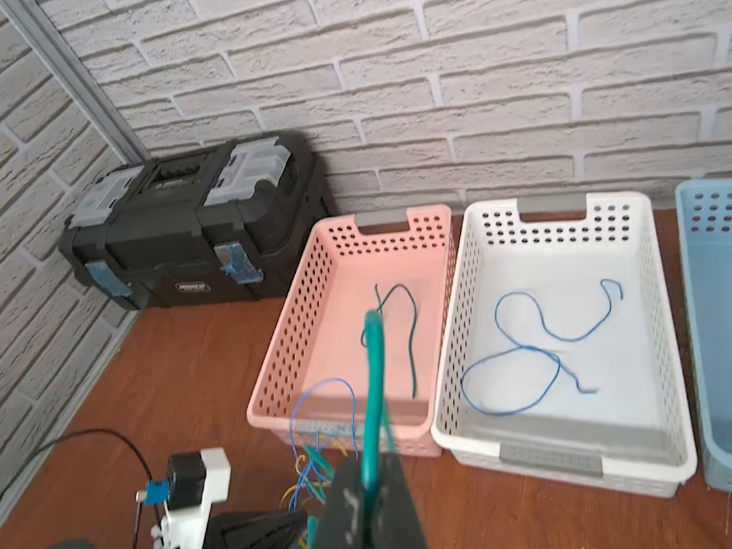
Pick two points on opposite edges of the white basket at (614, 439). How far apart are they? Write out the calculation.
Actual span ≈ 30.4 cm
Edge pixels: (560, 479), (594, 193)
Apparent span = √((594 − 560)² + (479 − 193)²) = 288 px
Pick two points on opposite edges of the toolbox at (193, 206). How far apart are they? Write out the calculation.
Actual span ≈ 23.3 cm
Edge pixels: (184, 153), (210, 302)
Apparent span = √((210 − 184)² + (302 − 153)²) = 151 px
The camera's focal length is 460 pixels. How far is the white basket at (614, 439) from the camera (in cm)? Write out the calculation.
Depth = focal length × actual span ÷ apparent span = 460 × 30.4 ÷ 288 = 48.6 cm
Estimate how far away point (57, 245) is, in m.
0.726
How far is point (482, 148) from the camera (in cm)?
66.8
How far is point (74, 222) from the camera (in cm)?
74.7
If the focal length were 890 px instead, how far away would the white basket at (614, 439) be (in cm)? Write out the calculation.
Depth = focal length × actual span ÷ apparent span = 890 × 30.4 ÷ 288 = 93.9 cm
